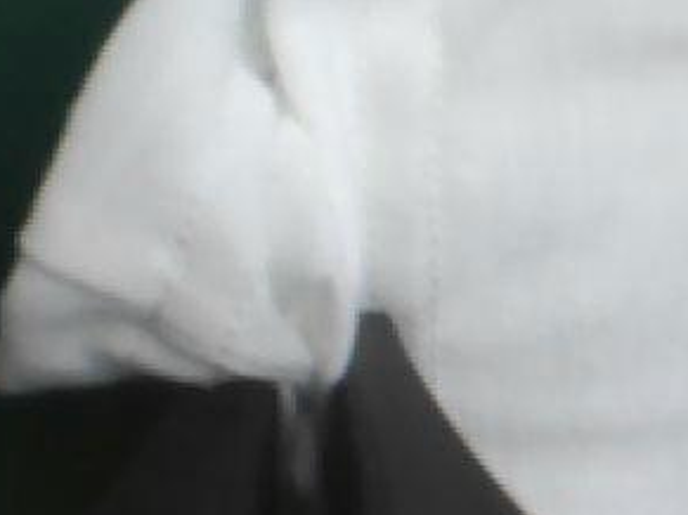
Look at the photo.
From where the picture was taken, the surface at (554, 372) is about 12.2 cm away.
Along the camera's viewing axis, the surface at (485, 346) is 11.9 cm out.
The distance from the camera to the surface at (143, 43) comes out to 10.4 cm.
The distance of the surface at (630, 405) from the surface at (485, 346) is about 1.8 cm.
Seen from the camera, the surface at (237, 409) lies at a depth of 9.7 cm.
